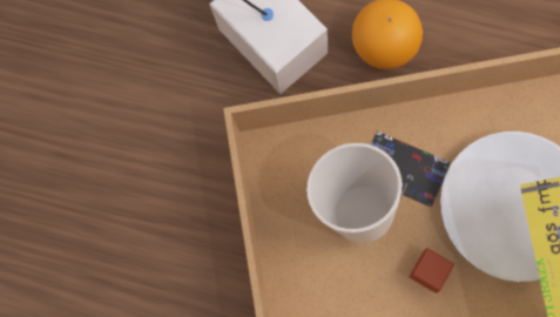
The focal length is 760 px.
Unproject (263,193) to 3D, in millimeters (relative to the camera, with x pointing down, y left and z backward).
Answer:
(37, 17, -816)

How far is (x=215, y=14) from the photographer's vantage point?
815 millimetres

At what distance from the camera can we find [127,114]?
2.790 feet

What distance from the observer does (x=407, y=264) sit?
0.79 m

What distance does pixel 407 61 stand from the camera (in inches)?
31.89

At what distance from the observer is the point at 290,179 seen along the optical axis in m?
0.82

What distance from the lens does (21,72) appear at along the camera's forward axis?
87.0cm

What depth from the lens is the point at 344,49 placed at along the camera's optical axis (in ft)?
2.79

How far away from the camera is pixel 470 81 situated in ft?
2.61

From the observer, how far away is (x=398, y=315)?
0.78 metres
